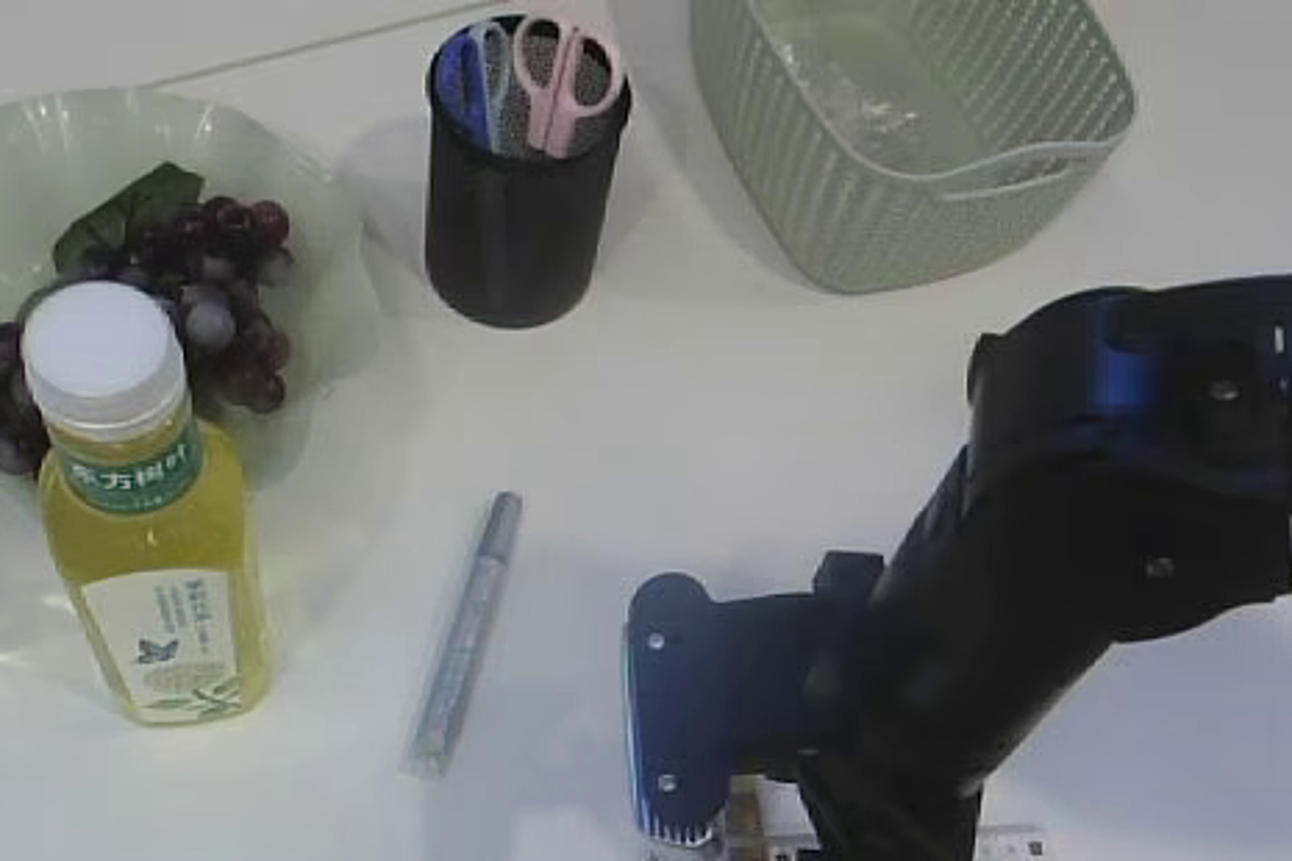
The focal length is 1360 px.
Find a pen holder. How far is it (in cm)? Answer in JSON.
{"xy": [523, 195], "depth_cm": 55.1}
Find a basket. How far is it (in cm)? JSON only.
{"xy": [912, 143], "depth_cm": 68.0}
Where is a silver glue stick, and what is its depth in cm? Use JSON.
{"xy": [459, 629], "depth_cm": 54.7}
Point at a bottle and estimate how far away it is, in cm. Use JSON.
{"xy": [151, 531], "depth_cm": 40.7}
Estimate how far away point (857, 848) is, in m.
0.405
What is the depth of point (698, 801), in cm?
41.6
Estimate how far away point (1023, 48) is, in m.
0.667
